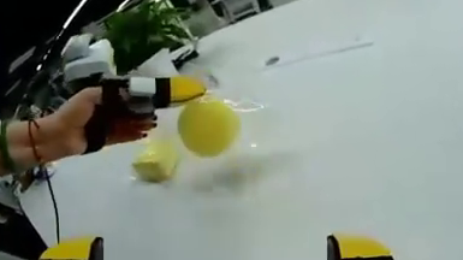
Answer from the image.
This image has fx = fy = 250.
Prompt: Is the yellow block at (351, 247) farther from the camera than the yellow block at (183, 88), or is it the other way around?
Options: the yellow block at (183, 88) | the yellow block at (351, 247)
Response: the yellow block at (183, 88)

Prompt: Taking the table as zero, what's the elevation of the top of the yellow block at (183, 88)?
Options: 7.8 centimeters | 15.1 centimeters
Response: 15.1 centimeters

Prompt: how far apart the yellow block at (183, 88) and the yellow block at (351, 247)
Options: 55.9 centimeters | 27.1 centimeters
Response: 27.1 centimeters

